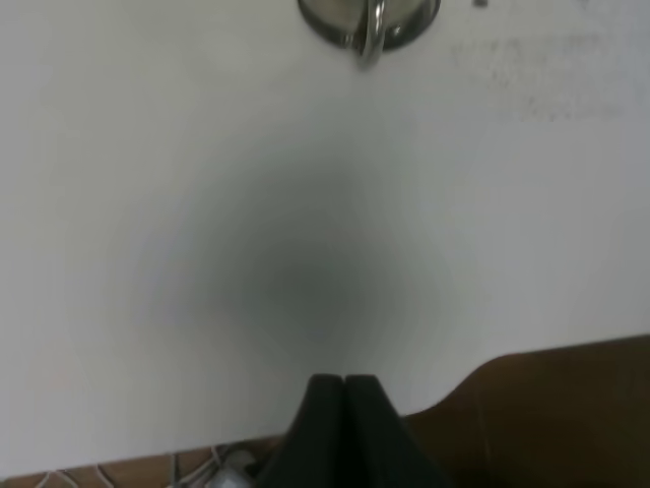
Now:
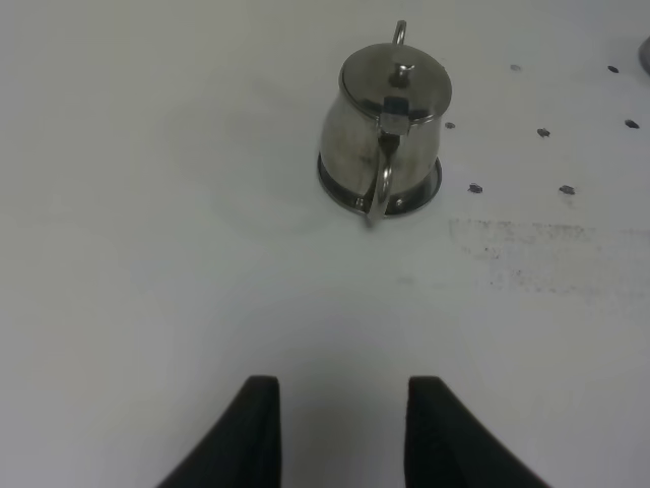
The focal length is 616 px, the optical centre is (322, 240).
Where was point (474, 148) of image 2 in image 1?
out of view
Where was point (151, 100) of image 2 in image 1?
out of view
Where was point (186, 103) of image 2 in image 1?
out of view
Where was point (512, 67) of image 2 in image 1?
out of view
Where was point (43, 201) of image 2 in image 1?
out of view
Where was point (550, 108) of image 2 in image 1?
out of view
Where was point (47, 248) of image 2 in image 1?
out of view
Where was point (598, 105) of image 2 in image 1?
out of view
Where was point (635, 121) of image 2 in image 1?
out of view
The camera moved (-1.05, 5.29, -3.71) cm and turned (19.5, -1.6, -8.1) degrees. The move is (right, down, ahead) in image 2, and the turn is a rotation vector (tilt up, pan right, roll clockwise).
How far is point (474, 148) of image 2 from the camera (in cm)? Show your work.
Match in image 1: out of view, so can't triangulate
Estimated depth ≈ 40.2 cm
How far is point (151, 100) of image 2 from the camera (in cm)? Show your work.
Match in image 1: out of view, so can't triangulate
Estimated depth ≈ 40.6 cm
